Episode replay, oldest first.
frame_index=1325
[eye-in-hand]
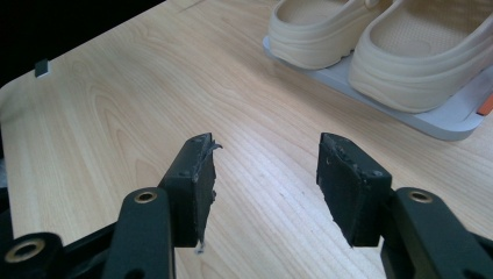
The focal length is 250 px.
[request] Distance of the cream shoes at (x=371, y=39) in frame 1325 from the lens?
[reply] 21.0 centimetres
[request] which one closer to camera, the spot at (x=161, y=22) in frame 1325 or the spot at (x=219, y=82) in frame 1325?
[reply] the spot at (x=219, y=82) in frame 1325
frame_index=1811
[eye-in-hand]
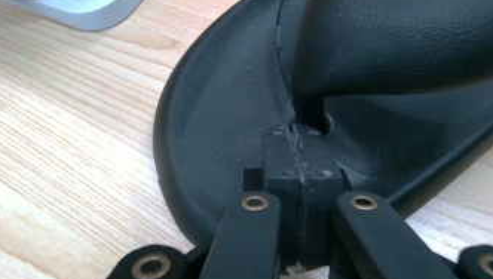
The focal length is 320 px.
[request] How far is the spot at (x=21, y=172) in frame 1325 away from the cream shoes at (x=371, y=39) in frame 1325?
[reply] 38.2 centimetres
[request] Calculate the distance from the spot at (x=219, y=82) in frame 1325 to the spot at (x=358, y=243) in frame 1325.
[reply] 26.5 centimetres
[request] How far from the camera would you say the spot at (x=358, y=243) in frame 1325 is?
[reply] 7.6 centimetres
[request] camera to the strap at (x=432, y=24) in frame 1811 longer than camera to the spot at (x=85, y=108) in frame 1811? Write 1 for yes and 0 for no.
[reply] 0
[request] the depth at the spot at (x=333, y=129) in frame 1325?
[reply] 23.7 centimetres
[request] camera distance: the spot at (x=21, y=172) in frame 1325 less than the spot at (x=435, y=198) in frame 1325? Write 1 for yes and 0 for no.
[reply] 0
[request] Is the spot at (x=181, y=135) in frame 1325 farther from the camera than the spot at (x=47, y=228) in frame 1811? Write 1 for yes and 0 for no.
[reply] 1
